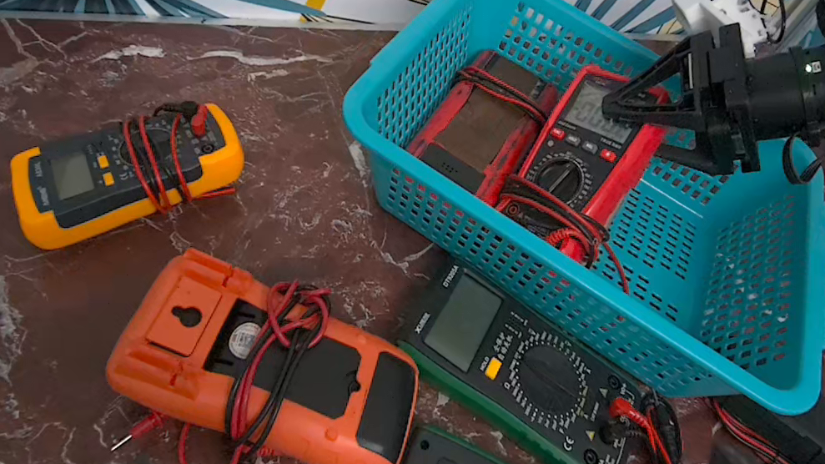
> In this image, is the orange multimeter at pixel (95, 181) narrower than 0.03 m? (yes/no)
no
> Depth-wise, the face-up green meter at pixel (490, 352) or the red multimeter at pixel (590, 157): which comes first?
face-up green meter
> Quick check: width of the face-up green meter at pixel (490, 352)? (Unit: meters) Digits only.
0.080
